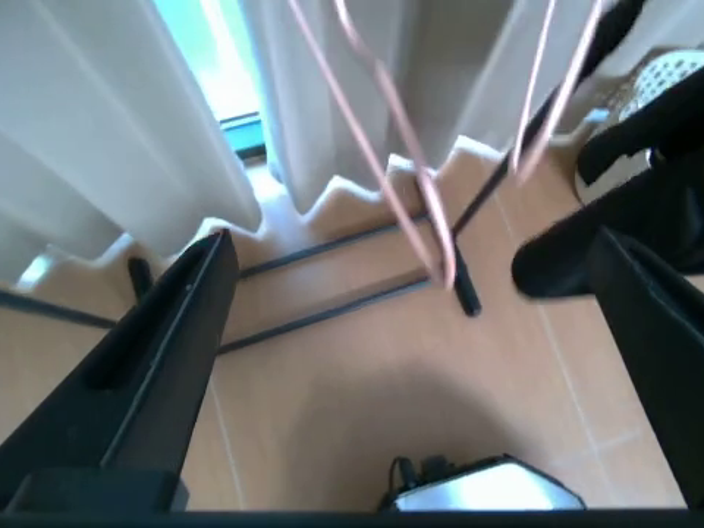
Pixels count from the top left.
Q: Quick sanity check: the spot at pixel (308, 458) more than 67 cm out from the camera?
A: Yes.
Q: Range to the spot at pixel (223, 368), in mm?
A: 1160 mm.
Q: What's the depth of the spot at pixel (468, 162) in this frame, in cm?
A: 129.5 cm.
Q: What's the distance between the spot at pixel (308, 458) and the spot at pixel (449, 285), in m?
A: 0.531 m.
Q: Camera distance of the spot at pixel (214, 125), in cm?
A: 77.3 cm.
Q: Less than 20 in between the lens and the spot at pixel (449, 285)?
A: No.
